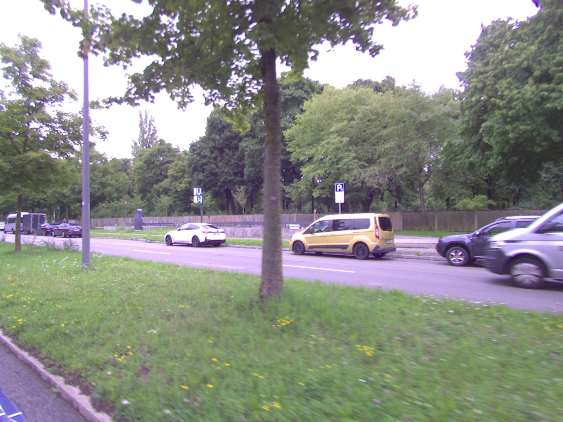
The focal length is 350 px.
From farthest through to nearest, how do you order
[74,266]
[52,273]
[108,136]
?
[108,136] → [74,266] → [52,273]

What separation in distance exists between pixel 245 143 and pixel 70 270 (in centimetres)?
4312

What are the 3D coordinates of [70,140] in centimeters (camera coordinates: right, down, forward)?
(-775, -251, 1255)

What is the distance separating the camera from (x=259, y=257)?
14.7m

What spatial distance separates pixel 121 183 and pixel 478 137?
46712 mm

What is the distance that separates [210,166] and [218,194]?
35.5 ft

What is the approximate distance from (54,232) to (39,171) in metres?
26.8

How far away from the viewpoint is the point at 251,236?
1006 inches

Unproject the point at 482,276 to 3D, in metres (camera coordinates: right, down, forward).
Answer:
(5.28, 1.66, 9.49)

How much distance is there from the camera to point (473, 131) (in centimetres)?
1950

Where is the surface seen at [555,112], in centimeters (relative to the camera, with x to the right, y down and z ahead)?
(1098, -387, 1465)

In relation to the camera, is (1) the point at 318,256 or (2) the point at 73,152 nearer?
(2) the point at 73,152

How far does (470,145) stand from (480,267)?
35.8 feet

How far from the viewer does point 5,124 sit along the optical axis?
36.8ft

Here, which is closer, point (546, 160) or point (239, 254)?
point (239, 254)

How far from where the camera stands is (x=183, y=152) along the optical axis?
71.0 metres

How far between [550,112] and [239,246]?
16.1 m

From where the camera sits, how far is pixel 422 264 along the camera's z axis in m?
12.5

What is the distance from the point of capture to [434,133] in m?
23.5

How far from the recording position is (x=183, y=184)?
57300 mm

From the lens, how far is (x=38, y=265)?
9241 millimetres

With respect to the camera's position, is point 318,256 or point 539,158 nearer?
point 318,256

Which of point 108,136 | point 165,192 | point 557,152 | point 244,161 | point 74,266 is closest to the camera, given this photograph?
point 74,266
